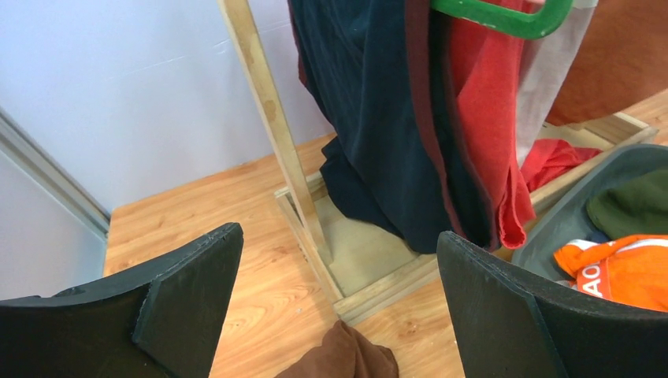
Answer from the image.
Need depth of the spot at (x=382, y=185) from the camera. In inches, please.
~16.9 inches
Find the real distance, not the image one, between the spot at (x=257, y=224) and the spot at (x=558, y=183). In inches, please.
~18.5 inches
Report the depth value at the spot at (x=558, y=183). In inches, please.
~19.0 inches
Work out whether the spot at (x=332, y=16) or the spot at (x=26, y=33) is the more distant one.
the spot at (x=26, y=33)
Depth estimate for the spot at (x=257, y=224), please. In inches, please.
~23.0 inches
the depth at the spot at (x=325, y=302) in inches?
~18.5 inches
